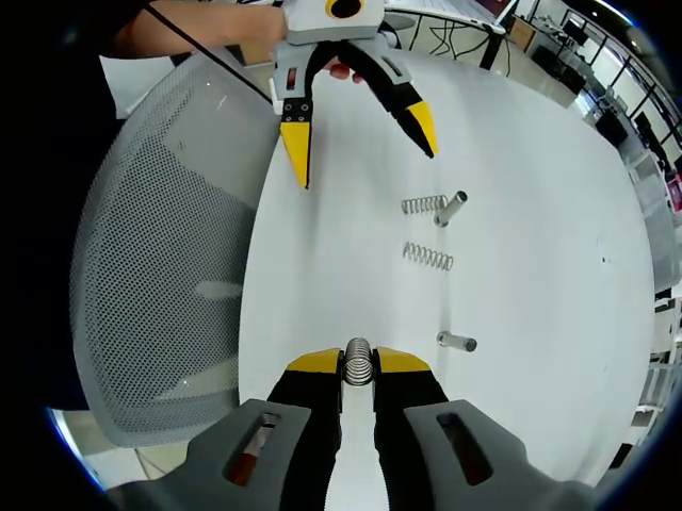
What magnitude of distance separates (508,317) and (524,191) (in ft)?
0.608

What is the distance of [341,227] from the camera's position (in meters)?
0.236

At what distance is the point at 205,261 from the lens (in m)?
0.207

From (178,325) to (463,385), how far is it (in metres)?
0.303

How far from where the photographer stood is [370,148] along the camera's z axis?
266mm

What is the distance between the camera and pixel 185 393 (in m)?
0.150

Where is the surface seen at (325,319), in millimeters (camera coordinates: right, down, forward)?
(-25, 66, 210)

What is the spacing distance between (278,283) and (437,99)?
37.4 centimetres

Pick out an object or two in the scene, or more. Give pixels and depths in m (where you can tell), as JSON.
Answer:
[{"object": "grey mesh chair", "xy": [161, 267]}, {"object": "spring", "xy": [359, 363], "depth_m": 0.107}]

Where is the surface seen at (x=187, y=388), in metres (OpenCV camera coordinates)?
(-0.172, 0.143, 0.155)

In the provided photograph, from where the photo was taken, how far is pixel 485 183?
0.252 metres

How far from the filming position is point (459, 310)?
0.687 feet

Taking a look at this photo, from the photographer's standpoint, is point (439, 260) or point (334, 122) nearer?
point (439, 260)

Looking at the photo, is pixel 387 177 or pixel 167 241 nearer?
pixel 167 241

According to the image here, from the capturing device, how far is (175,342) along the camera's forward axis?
0.539 ft

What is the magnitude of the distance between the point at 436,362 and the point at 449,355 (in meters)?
0.015

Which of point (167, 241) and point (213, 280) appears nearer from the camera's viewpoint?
point (167, 241)

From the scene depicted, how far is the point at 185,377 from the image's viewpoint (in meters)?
0.160
